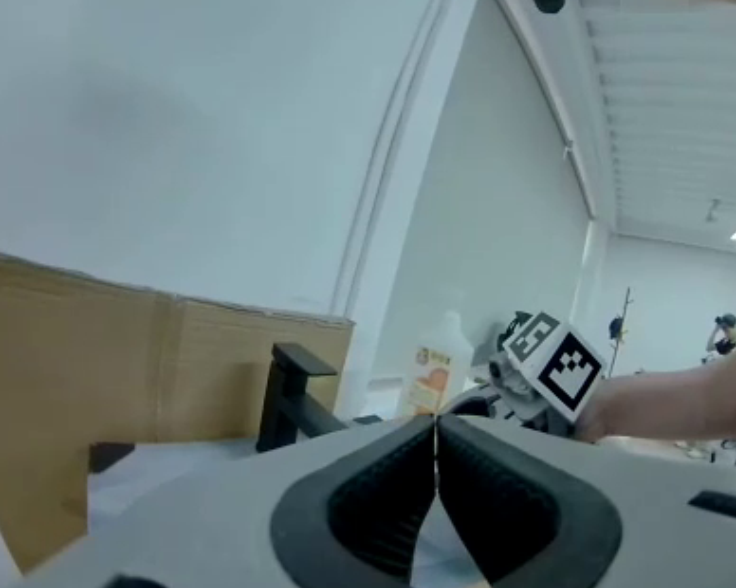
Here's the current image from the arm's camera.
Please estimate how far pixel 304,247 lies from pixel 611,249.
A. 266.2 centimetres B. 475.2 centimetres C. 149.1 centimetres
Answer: B.
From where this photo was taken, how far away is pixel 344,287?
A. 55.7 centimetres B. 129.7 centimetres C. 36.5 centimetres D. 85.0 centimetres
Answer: A.
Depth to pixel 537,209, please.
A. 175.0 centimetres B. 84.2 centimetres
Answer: A.
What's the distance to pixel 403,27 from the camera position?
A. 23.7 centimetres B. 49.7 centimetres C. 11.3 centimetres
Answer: B.
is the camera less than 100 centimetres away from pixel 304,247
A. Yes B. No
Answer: A.
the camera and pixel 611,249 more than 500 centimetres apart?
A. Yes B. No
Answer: B.
